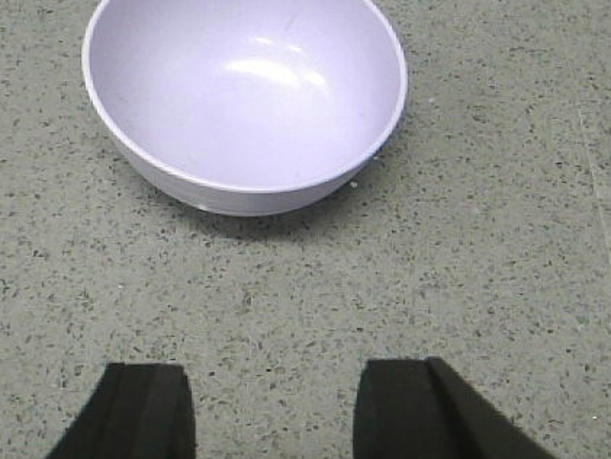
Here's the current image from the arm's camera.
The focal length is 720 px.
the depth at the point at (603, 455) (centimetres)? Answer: 29.0 cm.
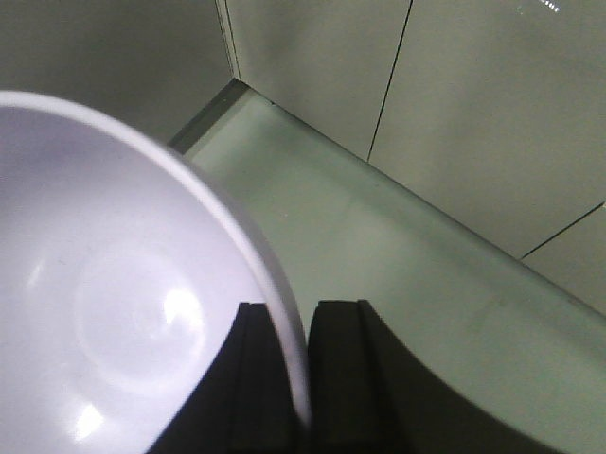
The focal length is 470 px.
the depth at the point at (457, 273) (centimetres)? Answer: 115.8 cm.
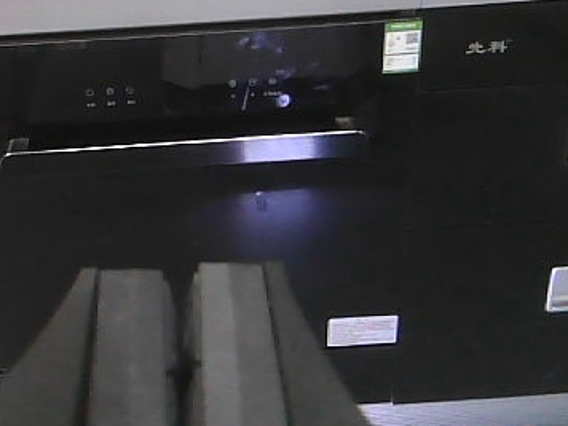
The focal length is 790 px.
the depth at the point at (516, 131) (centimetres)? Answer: 105.6 cm.
